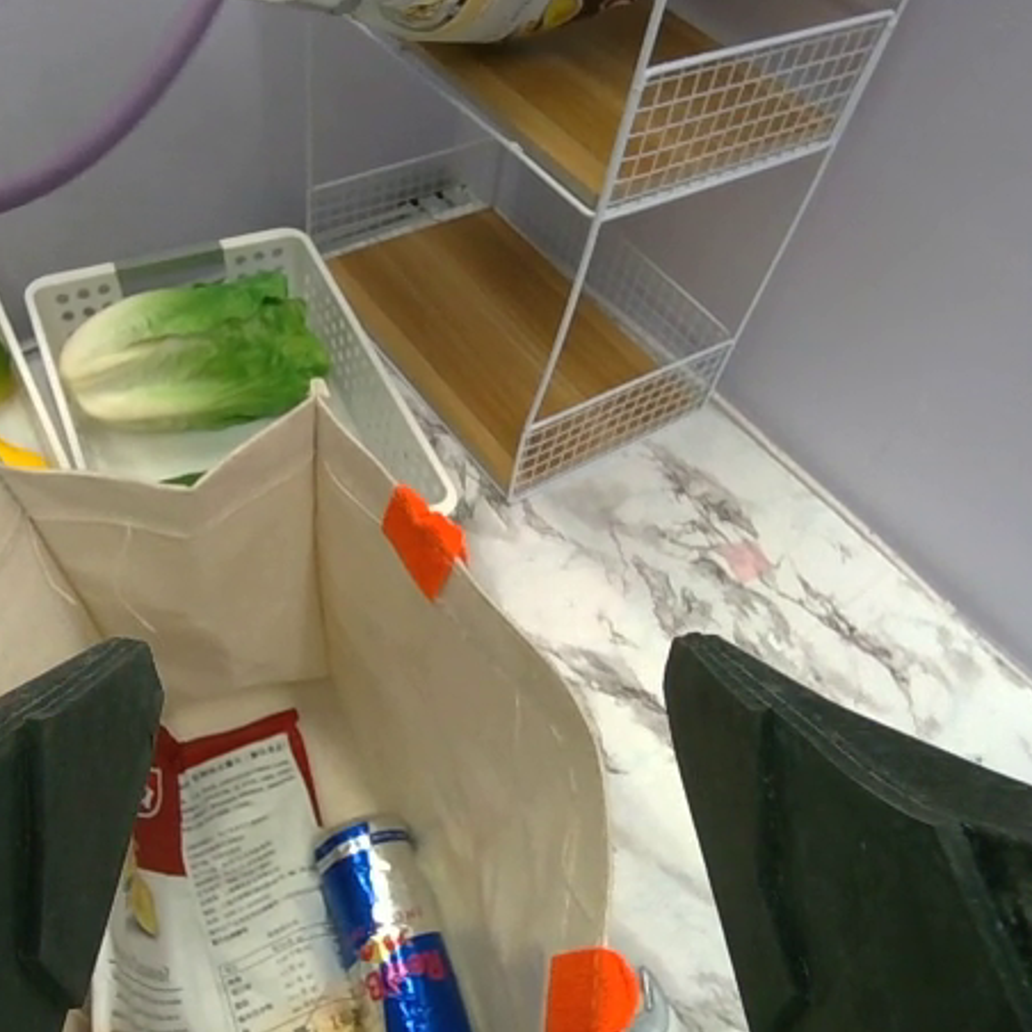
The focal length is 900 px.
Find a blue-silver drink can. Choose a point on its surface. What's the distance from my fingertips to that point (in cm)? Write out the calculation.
Where the fingertips would meet: pixel (412, 657), depth: about 14.9 cm
Blue-silver drink can: pixel (380, 900), depth: about 44.9 cm
Forward = object depth - fingertip depth = 44.9 - 14.9 = 30.0 cm
Right of the fingertips: about -2.9 cm
Down from the fingertips: about 16.2 cm
Total distance = sqrt(forward^2 + right^2 + down^2) = sqrt(30.0^2 + (-2.9)^2 + 16.2^2) = 34.2 cm
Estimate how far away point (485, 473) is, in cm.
67.9
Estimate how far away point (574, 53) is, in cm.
55.2
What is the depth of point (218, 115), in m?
0.710
